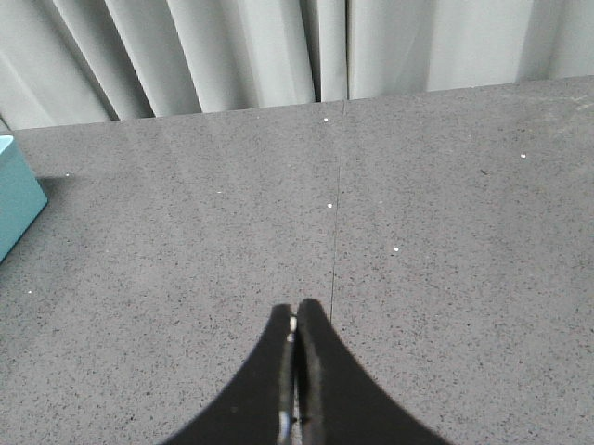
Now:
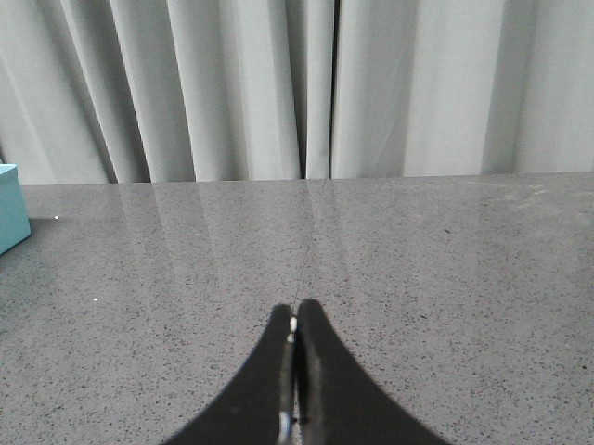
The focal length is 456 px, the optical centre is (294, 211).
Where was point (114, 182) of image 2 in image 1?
[116, 119]
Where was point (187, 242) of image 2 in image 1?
[211, 203]
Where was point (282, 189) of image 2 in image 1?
[298, 119]
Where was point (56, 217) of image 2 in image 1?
[67, 174]
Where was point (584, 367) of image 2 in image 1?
out of view
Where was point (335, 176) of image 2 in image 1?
[354, 96]
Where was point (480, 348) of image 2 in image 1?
[525, 330]
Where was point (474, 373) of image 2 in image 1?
[521, 361]
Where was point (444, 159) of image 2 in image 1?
[475, 67]
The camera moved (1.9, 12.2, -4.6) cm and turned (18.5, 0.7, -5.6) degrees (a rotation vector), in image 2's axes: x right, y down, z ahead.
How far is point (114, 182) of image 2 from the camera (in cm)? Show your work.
Same point in image 1: (116, 119)
Lens distortion: small
Corrected for the turn = (116, 119) rotated by (-18.5, -0.7, 5.6) degrees = (115, 250)
Parallax in y = 250 - 182 = 68 px
Pixels from centre = 250 - 211 = 39 px
Depth = (focal length · move down - pixels from centre · move ahead) / parallax = (456 · 12.2 - 39 · (-4.6)) / 68 = (5563.2 - (-179.4)) / 68 = 5742.6 / 68 = 84.5 cm
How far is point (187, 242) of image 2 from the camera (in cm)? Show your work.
Same point in image 1: (211, 203)
Lens distortion: small
Corrected for the turn = (211, 203) rotated by (-18.5, -0.7, 5.6) degrees = (195, 346)
Parallax in y = 346 - 242 = 104 px
Pixels from centre = 346 - 211 = 135 px
Depth = (focal length · move down - pixels from centre · move ahead) / parallax = (456 · 12.2 - 135 · (-4.6)) / 104 = (5563.2 - (-621)) / 104 = 6184.2 / 104 = 59.5 cm
